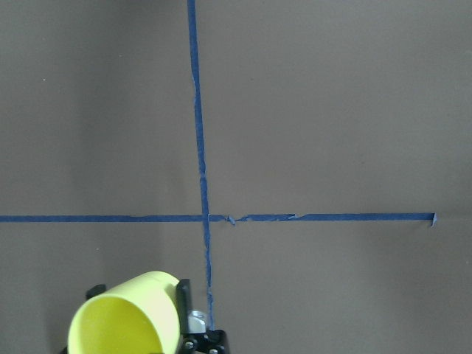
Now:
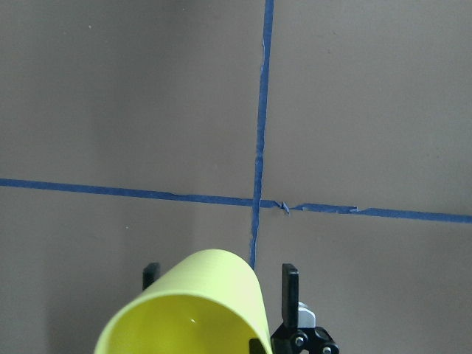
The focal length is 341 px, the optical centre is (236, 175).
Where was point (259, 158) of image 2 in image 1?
[203, 178]
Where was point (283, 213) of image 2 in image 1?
[230, 225]
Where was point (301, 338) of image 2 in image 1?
[190, 343]
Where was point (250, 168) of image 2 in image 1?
[196, 188]
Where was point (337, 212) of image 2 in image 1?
[278, 220]
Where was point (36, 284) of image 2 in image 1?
[29, 303]
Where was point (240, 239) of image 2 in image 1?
[195, 251]
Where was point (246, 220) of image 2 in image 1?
[199, 234]
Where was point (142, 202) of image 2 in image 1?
[108, 226]
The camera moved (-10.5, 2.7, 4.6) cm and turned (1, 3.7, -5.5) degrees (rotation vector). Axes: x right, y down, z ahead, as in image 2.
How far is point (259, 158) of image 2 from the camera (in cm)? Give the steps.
In image 1: (203, 178)
Lens distortion: small
Corrected for the turn = (203, 178) rotated by (-1, -3.7, 5.5) degrees = (180, 180)
Parallax in x = 180 - 259 = -79 px
Pixels from centre = 180 - 236 = -56 px
Depth = (focal length * move right - pixels from centre * move ahead) / parallax = (341 * (-10.5) - (-56) * 4.6) / (-79) = (-3580.5 - (-257.6)) / (-79) = -3322.9 / (-79) = 42.1 cm
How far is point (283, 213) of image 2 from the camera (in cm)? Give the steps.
In image 1: (230, 225)
Lens distortion: small
Corrected for the turn = (230, 225) rotated by (-1, -3.7, 5.5) degrees = (203, 229)
Parallax in x = 203 - 283 = -80 px
Pixels from centre = 203 - 236 = -33 px
Depth = (focal length * move right - pixels from centre * move ahead) / parallax = (341 * (-10.5) - (-33) * 4.6) / (-80) = (-3580.5 - (-151.8)) / (-80) = -3428.7 / (-80) = 42.9 cm
